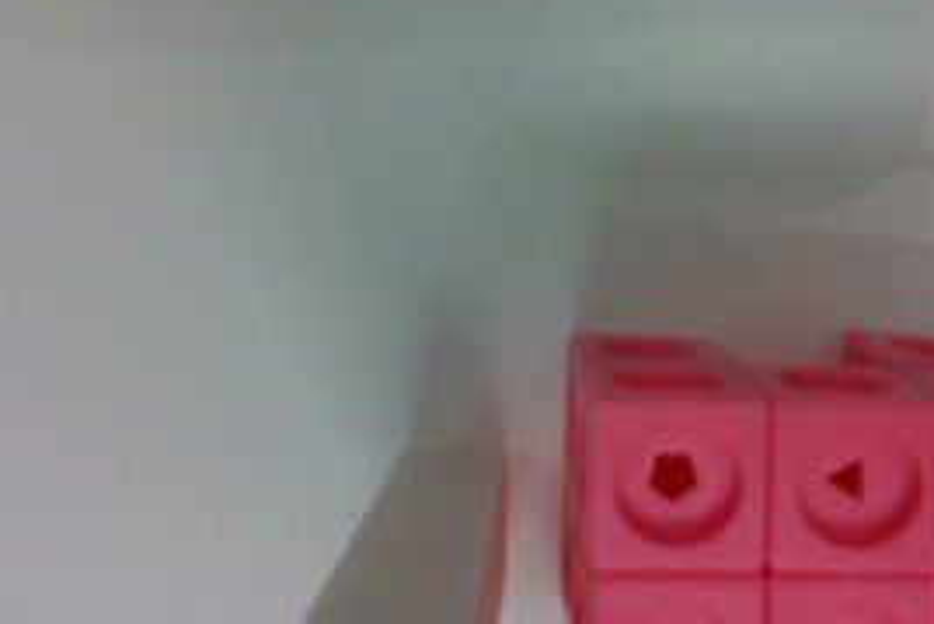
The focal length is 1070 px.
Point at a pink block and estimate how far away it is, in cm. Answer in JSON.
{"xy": [859, 437], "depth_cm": 11.7}
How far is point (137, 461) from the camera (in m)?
0.146
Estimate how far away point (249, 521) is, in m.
0.148
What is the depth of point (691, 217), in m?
0.149
